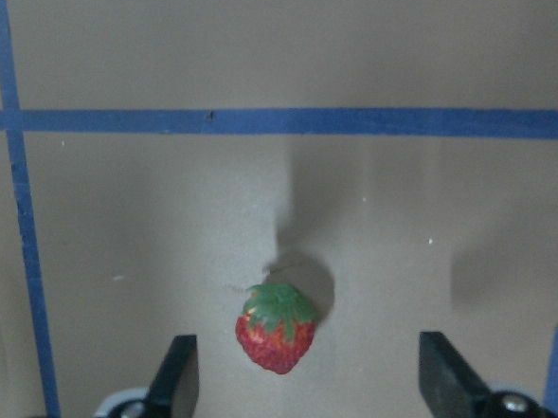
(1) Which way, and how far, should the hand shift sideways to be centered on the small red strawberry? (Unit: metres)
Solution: left: 0.011 m
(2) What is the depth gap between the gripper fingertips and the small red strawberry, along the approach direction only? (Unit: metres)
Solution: 0.007 m
